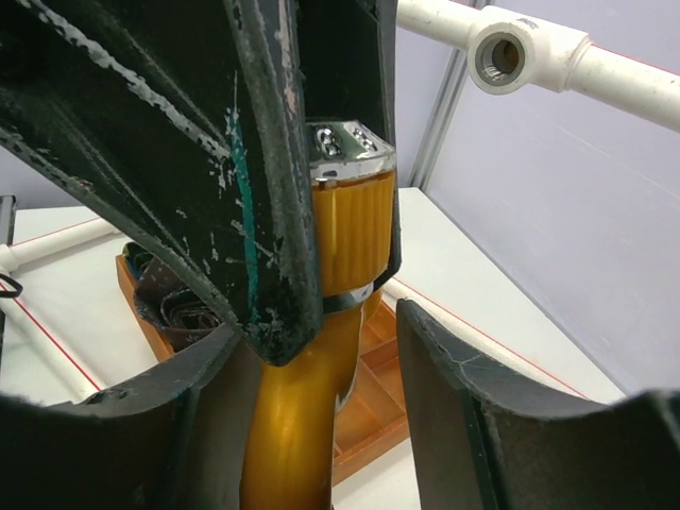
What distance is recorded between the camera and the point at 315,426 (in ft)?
0.30

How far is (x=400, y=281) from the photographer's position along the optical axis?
693 millimetres

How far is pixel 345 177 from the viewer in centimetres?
8.4

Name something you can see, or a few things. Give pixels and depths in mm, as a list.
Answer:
- orange-yellow faucet [307,404]: 92 mm

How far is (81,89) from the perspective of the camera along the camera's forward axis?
74 mm

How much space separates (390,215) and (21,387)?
489 mm

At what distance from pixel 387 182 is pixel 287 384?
4.5cm

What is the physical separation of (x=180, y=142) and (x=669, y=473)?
73 mm

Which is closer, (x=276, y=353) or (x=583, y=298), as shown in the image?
(x=276, y=353)

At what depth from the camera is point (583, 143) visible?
0.65 meters

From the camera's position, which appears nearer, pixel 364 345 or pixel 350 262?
pixel 350 262

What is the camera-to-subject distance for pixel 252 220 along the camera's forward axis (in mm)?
77

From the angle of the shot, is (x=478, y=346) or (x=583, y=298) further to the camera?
(x=583, y=298)

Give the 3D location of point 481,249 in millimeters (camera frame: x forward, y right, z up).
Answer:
(843, 260, 11)

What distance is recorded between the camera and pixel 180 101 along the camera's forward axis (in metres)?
0.07

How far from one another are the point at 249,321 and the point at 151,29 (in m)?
0.05

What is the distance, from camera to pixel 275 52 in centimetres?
6.9

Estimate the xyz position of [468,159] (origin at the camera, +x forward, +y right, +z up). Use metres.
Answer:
(0.854, 0.237, 0.176)
